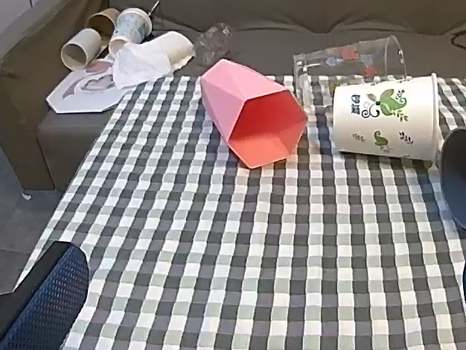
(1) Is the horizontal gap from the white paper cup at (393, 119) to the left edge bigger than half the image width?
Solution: Yes
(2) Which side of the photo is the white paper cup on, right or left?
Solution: Right
